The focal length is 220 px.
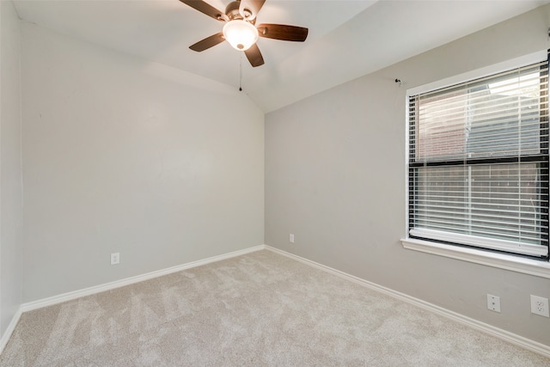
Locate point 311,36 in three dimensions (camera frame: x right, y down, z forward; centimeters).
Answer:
(36, -144, 220)

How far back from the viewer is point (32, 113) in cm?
203

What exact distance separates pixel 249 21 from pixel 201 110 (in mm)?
1663

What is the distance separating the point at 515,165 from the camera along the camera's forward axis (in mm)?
1688

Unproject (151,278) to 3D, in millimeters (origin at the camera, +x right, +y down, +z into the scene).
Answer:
(-1465, 1123, 2668)

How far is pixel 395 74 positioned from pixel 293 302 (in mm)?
2451

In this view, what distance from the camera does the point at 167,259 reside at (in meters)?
2.82

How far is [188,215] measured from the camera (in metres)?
3.00

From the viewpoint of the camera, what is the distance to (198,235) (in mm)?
3084

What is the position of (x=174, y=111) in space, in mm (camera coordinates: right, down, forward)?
(-1284, -918, 2855)

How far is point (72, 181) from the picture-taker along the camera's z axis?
87.3 inches

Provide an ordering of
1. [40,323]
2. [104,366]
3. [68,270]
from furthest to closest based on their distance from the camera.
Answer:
1. [68,270]
2. [40,323]
3. [104,366]

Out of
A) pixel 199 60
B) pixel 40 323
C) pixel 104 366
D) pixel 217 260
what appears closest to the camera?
pixel 104 366

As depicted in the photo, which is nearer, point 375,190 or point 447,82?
point 447,82

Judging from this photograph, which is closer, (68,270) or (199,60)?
(68,270)

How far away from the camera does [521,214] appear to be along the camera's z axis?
1.66 metres

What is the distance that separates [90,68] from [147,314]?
8.10 ft

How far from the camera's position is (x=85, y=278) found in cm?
229

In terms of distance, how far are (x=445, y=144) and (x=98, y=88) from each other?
346 cm

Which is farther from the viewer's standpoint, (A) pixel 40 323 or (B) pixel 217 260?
(B) pixel 217 260

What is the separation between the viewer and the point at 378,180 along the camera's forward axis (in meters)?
2.38

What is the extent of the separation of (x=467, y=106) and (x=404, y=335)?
194 cm

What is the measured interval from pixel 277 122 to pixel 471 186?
2.56 metres
